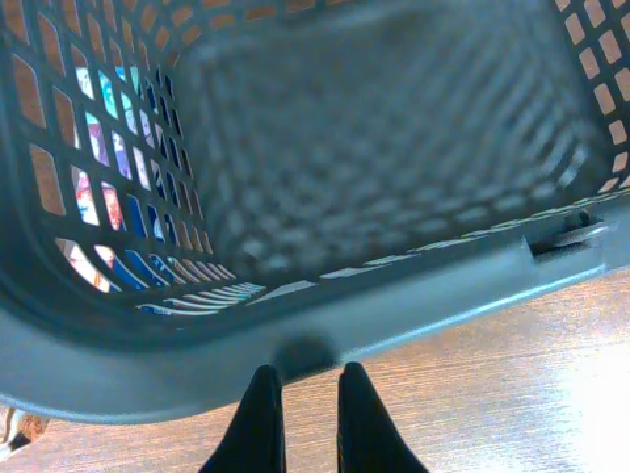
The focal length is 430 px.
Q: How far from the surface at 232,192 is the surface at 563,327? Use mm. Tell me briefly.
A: Taking depth into account, the surface at 563,327 and the surface at 232,192 are 319 mm apart.
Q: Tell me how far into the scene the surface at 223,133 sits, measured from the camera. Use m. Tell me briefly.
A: The surface at 223,133 sits 0.373 m from the camera.
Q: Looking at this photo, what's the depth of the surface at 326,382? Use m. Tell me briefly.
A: The surface at 326,382 is at a depth of 0.366 m.
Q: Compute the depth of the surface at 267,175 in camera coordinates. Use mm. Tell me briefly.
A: The surface at 267,175 is at a depth of 370 mm.
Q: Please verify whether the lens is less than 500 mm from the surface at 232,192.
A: Yes.
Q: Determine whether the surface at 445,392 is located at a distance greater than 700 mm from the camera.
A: No.
